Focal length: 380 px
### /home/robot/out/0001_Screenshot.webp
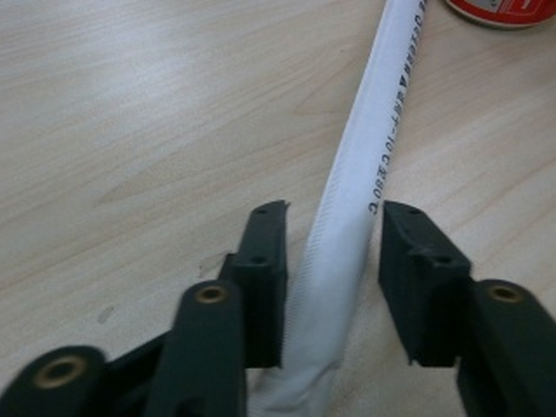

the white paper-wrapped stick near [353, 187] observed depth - 10 centimetres
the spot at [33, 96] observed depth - 15 centimetres
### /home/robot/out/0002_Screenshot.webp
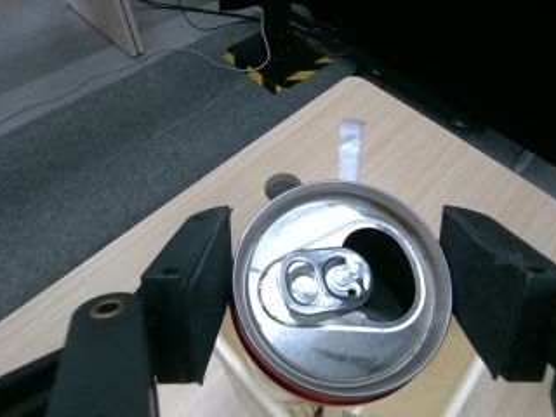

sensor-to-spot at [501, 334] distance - 7 centimetres
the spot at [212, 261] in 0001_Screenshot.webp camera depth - 11 centimetres
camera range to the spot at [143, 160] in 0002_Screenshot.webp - 132 centimetres
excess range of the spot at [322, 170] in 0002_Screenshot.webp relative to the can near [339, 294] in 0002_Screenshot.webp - 41 centimetres
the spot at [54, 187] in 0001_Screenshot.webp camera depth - 13 centimetres
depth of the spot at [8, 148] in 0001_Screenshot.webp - 14 centimetres
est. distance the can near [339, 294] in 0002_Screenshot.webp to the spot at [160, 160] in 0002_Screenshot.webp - 131 centimetres
